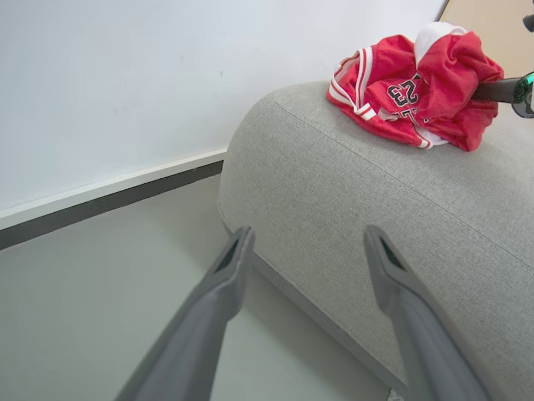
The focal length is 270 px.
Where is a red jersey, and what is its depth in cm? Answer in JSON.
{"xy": [413, 94], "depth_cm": 31.1}
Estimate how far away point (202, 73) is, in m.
0.516
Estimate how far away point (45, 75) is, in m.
0.332
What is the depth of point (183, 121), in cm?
54.8
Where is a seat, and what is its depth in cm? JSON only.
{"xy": [446, 223], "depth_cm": 27.7}
